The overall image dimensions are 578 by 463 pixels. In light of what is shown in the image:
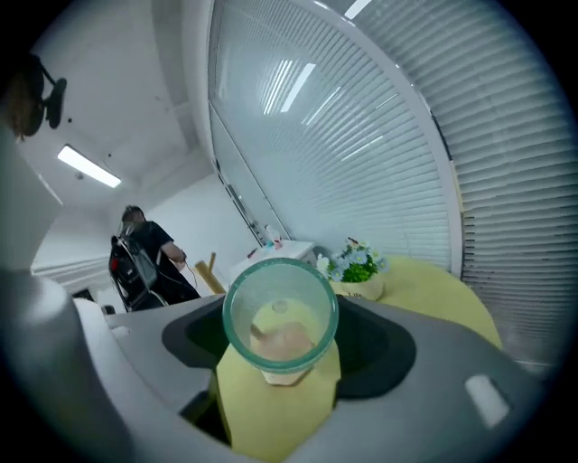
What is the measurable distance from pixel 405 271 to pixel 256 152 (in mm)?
1030

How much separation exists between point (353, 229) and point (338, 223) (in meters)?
0.09

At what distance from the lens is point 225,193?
2.92m

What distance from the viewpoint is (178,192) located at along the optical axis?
2519 mm

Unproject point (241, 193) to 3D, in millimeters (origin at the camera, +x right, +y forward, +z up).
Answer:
(-620, 1792, 474)

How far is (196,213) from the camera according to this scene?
267.3 centimetres

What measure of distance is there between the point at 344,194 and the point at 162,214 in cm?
350.0

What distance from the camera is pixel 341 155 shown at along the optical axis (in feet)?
1.37

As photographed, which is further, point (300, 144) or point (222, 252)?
point (222, 252)

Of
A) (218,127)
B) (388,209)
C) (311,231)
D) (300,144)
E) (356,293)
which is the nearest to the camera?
(356,293)

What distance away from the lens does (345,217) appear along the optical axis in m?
0.57

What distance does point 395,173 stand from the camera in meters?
0.31

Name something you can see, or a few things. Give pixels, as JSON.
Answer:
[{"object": "cup", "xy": [280, 311]}]

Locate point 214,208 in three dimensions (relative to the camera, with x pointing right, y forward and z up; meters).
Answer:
(-1.616, 2.827, 0.447)

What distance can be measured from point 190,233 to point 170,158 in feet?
6.17

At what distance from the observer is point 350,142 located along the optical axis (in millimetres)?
364

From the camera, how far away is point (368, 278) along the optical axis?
317mm
